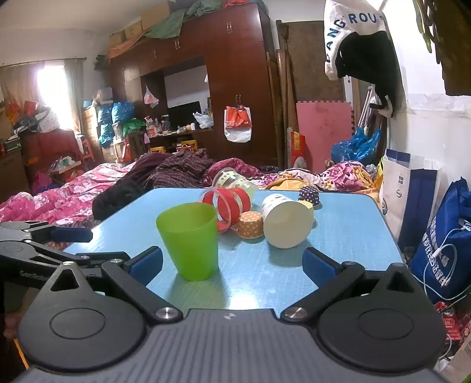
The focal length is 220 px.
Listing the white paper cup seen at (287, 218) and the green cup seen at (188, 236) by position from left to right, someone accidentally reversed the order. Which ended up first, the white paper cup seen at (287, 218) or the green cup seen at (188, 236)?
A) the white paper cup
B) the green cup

A

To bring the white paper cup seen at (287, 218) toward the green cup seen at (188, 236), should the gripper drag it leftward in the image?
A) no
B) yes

B

